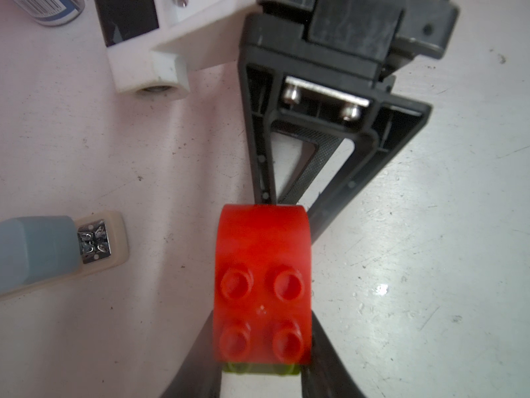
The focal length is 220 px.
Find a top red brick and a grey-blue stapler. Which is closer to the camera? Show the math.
Top red brick: pixel (262, 275), depth ≈ 6.9 cm
Grey-blue stapler: pixel (8, 258), depth ≈ 11.2 cm
Depths: 6.9 < 11.2
Closer: top red brick
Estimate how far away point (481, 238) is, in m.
0.159
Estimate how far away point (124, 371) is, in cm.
16.3
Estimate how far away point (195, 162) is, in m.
0.178
